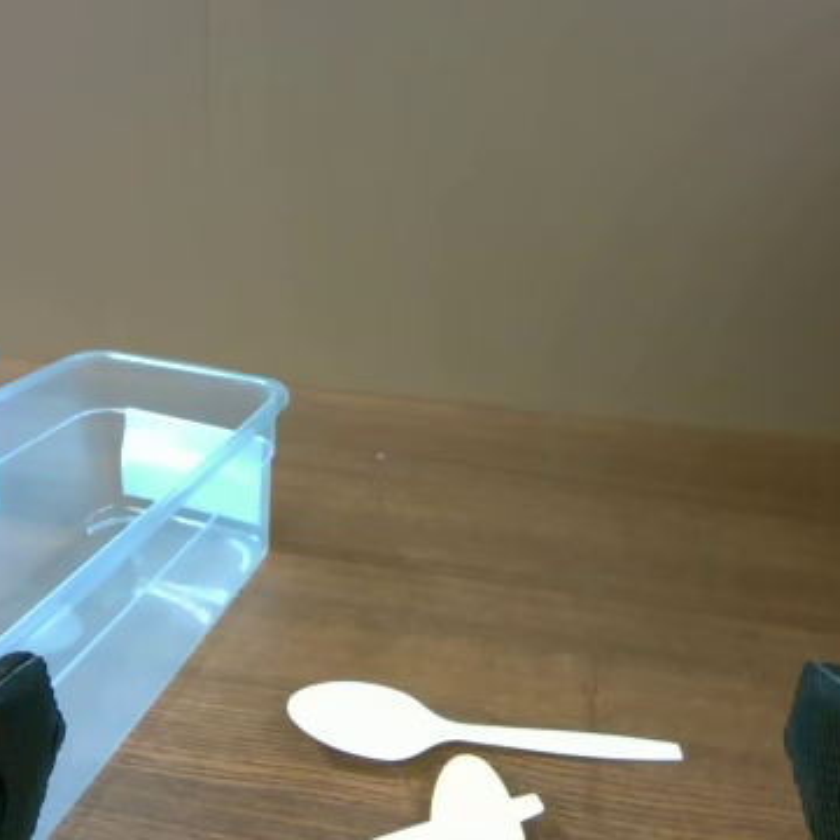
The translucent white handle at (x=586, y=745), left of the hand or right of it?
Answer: Right for the translucent white handle at (x=586, y=745).
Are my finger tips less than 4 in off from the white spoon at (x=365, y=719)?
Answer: No
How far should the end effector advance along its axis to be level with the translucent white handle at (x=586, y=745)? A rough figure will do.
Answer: Estimated 16 cm.
